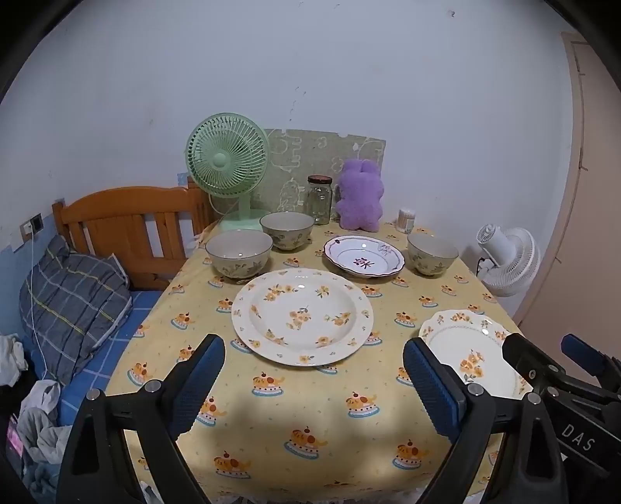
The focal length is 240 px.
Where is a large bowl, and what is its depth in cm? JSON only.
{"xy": [253, 247], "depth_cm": 46.5}
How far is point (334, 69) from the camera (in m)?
0.527
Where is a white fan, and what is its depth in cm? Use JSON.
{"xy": [512, 251], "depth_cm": 63.8}
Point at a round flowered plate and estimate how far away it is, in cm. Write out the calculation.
Location: (296, 317)
Edge pixels: (231, 317), (373, 317)
Apparent span = 373 − 231 = 142 px
Real span ≈ 19.9 cm
Distance from the camera = focal length × real span ÷ apparent span = 240 × 19.9 ÷ 142 = 33.6 cm
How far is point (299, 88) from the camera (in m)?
0.561
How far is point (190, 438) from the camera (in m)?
0.184
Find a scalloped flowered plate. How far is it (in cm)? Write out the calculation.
Location: (363, 256)
Edge pixels: (323, 248), (403, 265)
Apparent span = √((403 − 323)² + (265 − 248)²) = 82 px
Real span ≈ 17.4 cm
Distance from the camera = focal length × real span ÷ apparent span = 240 × 17.4 ÷ 82 = 50.9 cm
